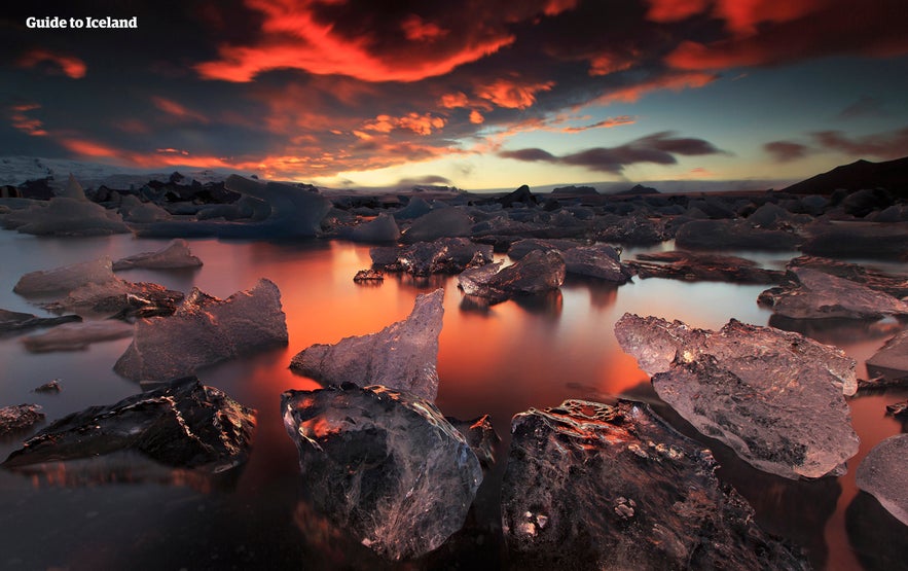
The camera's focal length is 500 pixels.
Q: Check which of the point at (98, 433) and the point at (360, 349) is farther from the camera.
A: The point at (360, 349).
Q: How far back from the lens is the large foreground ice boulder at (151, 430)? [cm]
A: 157 cm.
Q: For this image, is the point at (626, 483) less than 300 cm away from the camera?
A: Yes.
